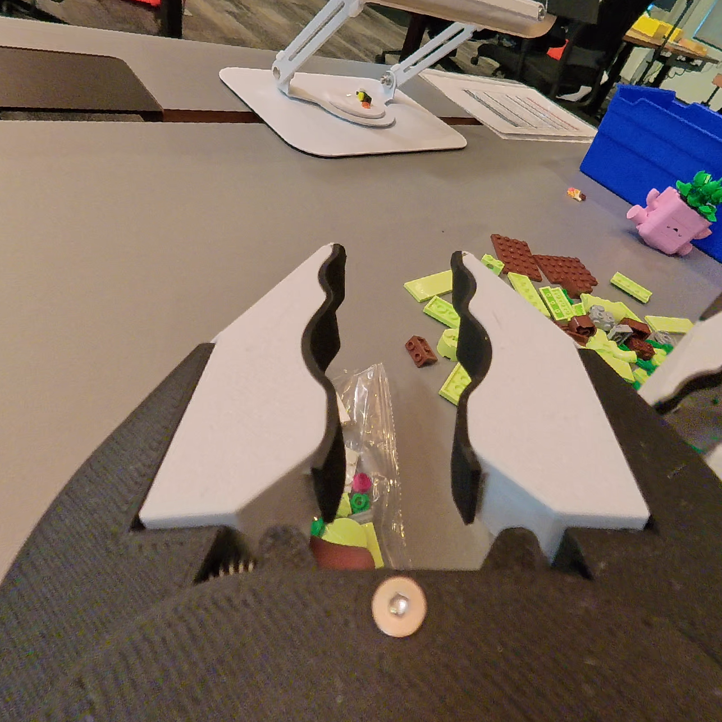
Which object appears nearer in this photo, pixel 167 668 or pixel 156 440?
pixel 167 668

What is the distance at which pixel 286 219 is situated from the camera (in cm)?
29.1

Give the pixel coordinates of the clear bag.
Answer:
(369, 431)

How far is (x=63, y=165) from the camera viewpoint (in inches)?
10.53

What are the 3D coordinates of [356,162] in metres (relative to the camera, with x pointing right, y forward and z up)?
(-0.002, 0.369, 0.174)

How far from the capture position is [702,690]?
0.151 ft

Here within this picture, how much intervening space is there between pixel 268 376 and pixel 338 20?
0.346 m

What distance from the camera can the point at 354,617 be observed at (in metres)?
0.054

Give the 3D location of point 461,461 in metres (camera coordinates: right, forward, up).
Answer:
(0.018, 0.079, -0.016)

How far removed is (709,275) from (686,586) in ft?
1.621

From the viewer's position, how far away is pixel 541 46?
219.1cm

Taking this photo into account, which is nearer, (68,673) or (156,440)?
(68,673)

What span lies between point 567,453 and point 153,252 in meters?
0.233

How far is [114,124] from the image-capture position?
0.309 meters

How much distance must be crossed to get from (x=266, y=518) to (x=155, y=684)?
21 mm

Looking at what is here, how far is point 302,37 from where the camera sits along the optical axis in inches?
13.84

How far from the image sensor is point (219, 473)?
0.074m
